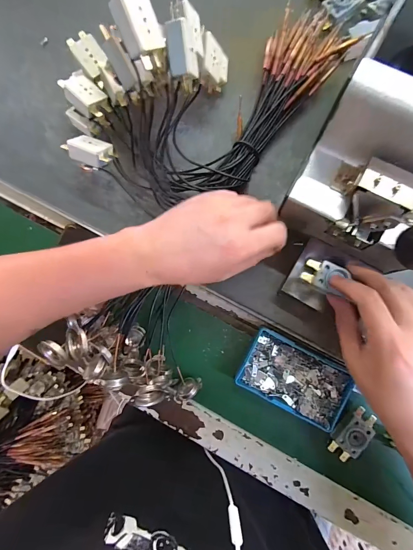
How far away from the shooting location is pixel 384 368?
0.740 feet

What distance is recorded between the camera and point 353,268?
274 millimetres

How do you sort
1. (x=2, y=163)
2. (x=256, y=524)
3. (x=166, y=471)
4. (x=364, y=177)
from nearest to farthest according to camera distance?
(x=364, y=177) < (x=256, y=524) < (x=166, y=471) < (x=2, y=163)

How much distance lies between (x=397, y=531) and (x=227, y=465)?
19.2 centimetres

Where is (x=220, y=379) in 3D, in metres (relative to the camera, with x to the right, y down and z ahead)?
(0.017, 0.127, 0.356)

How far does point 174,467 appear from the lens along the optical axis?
324mm

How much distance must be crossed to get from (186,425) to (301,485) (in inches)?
5.68

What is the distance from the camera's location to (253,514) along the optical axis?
28.3 cm

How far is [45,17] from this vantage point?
0.410 m

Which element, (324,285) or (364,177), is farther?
(324,285)

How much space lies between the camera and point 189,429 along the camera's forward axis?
13.73 inches

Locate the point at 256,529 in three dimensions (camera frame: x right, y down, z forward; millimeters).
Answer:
(46, 234, 270)

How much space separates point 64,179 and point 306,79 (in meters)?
0.300

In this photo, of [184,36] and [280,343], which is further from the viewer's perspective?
[280,343]

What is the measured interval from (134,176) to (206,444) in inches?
12.89

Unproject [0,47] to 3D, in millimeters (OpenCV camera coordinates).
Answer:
(-273, -302, 390)

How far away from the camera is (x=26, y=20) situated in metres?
0.396

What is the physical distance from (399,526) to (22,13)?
78.0 centimetres

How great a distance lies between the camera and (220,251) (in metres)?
0.249

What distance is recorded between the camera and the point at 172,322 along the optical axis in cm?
36.3

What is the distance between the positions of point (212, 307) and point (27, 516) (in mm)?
242

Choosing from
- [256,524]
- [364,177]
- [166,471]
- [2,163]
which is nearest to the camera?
[364,177]

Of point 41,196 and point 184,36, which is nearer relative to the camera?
point 184,36
